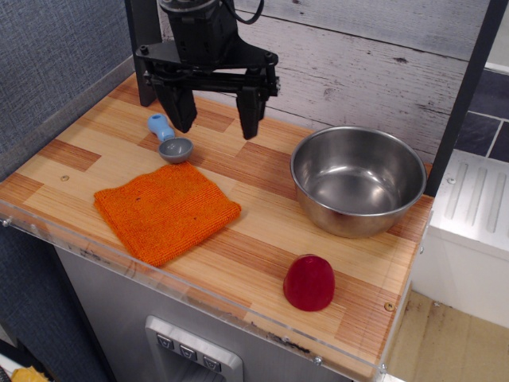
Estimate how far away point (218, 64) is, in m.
0.321
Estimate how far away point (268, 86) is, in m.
0.331
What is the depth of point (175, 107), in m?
0.358
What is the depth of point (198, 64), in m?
0.324
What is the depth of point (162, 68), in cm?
34.5
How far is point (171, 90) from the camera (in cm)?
34.7
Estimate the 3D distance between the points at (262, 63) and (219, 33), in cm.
3.4
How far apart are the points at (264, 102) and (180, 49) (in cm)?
7.6
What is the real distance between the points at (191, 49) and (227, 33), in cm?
3.0
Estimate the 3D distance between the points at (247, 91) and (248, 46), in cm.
3.2
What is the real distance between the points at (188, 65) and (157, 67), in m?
0.033
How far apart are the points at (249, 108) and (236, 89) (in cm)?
1.7
